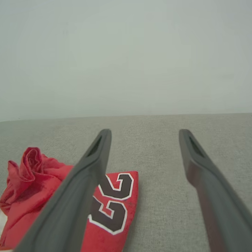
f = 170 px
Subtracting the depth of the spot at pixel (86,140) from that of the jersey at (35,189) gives -176 millimetres.
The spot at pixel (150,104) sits 662 millimetres from the camera.
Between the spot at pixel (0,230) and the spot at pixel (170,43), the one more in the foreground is the spot at pixel (0,230).
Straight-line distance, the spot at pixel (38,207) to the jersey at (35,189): 28 millimetres.
